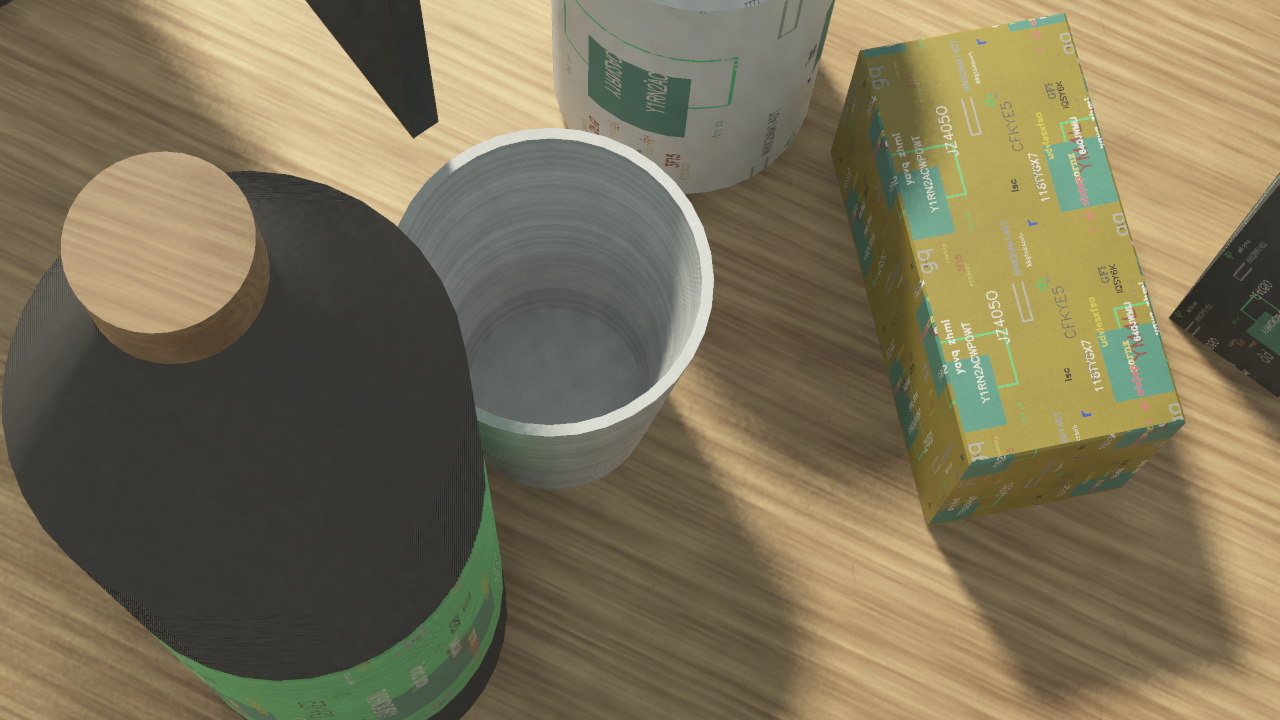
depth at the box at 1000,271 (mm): 586
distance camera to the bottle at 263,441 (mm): 365
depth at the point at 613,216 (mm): 590
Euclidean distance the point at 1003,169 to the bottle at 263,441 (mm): 291
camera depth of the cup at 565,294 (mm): 644
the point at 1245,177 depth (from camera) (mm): 677
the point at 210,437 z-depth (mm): 360
